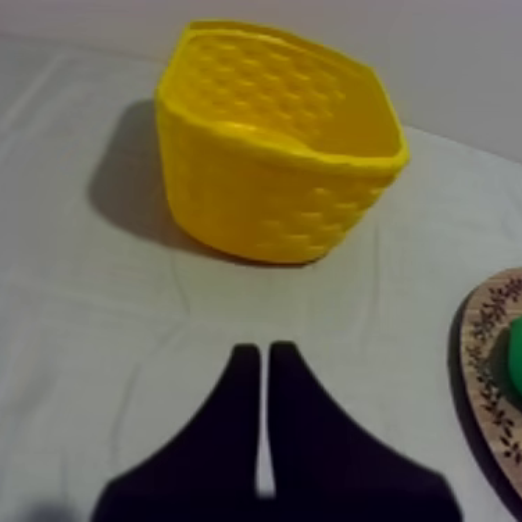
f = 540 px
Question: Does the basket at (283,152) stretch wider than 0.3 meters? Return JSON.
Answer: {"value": false}

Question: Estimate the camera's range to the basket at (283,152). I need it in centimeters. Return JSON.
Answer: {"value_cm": 33}

